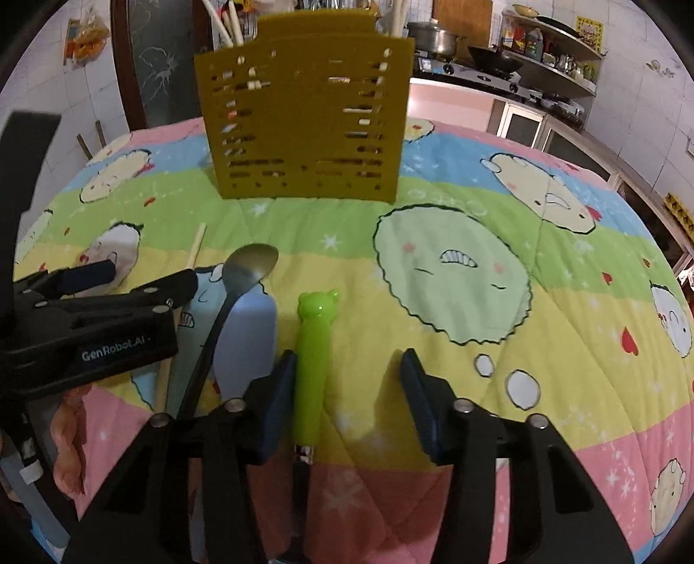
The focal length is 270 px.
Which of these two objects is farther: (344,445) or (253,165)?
(253,165)

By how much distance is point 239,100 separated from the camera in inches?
5.67

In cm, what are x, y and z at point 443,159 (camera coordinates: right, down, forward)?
(10.5, -13.7, 25.7)

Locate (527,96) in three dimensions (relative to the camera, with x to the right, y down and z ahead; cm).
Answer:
(96.0, -100.7, 91.2)

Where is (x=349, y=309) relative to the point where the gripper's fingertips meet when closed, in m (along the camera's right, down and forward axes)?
(0.000, -0.024, 0.012)

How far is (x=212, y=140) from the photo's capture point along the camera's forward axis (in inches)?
6.62

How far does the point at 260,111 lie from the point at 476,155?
0.803ft

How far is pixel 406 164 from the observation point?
248mm

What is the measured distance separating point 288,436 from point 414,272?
11.3 centimetres

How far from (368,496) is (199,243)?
0.186 m

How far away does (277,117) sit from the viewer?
0.156 m

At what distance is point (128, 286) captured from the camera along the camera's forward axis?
148mm

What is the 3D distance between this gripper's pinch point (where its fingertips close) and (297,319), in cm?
3.4

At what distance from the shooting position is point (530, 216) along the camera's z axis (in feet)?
0.658

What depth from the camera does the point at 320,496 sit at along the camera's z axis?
84mm

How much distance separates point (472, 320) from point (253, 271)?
0.130 m

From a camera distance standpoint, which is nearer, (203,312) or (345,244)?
(203,312)

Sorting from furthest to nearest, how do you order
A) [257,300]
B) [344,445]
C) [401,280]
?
[401,280], [257,300], [344,445]

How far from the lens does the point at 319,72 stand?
0.429ft

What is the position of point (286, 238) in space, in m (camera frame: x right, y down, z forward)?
(-0.041, -0.031, 0.173)

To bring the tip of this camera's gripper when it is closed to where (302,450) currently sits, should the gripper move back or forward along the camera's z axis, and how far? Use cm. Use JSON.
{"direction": "back", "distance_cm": 3.8}

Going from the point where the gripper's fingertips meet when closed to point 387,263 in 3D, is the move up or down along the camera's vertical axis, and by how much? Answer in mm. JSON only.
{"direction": "up", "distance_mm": 49}

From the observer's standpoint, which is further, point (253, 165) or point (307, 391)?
point (253, 165)

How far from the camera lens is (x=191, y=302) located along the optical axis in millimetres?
141

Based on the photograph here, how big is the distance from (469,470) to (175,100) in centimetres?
180.0

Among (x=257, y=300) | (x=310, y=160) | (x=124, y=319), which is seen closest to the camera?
(x=124, y=319)

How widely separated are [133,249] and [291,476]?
0.208 metres
